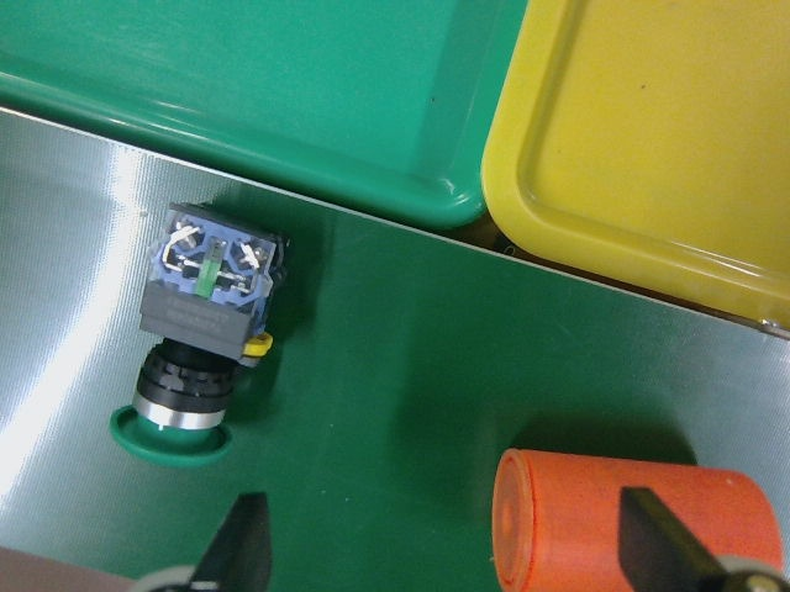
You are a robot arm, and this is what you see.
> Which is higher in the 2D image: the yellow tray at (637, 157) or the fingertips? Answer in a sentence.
In the 2D image, the yellow tray at (637, 157) appears higher than the fingertips.
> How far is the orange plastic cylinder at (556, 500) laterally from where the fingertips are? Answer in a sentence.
The sideways correction needed to align the end effector with the orange plastic cylinder at (556, 500) is 3.6 cm to the right.
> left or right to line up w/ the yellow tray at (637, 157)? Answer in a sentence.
The side of the gripper that the yellow tray at (637, 157) is on is the right.
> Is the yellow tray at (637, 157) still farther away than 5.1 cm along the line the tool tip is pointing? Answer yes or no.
yes
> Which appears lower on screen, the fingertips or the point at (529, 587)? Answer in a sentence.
In the photo, the point at (529, 587) appears lower than the fingertips.
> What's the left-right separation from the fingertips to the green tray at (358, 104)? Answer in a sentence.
The lateral move that lines the hand up with the green tray at (358, 104) is 3.0 cm to the left.
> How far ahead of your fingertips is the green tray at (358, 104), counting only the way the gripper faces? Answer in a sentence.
The axial distance from the jaws to the green tray at (358, 104) is 11.2 cm.
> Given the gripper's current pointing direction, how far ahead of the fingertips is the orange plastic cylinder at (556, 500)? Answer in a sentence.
The forward offset of the orange plastic cylinder at (556, 500) from the gripper's fingertips along the gripper's pointing direction is 1.2 cm.
